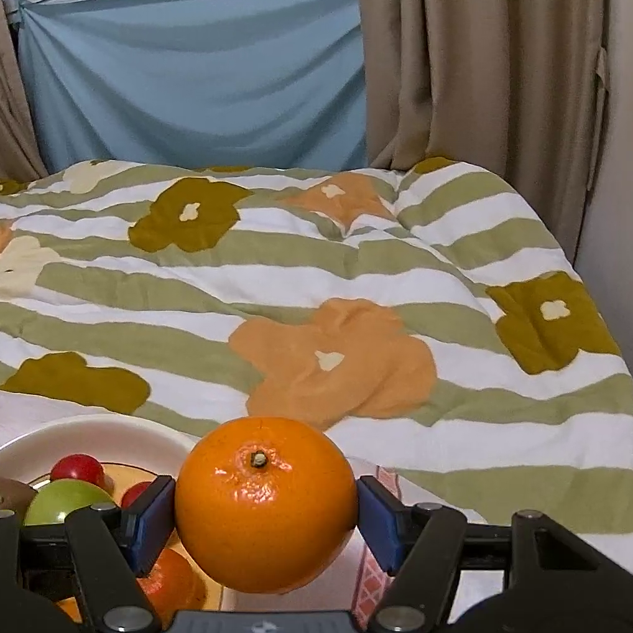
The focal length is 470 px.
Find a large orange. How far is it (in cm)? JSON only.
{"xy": [263, 490], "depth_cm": 11.8}
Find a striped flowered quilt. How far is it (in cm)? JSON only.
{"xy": [412, 316], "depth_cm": 62.6}
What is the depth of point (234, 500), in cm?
11.8
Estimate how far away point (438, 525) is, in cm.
8.7
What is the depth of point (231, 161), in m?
1.343
